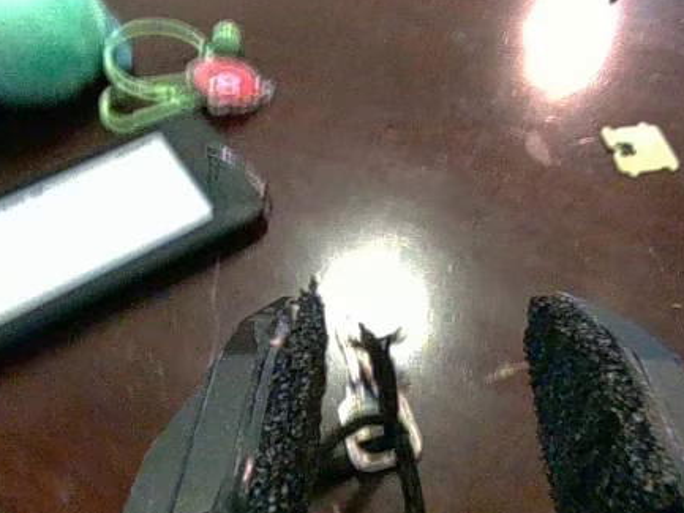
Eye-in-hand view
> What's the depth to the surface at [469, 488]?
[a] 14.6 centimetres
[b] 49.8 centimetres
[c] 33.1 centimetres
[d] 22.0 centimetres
[a]
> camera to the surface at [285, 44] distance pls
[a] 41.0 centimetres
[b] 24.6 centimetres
[b]
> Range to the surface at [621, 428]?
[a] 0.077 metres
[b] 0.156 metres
[a]
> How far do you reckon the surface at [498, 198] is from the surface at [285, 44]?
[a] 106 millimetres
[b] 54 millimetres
[a]
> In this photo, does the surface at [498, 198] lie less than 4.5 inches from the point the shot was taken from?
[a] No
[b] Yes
[a]
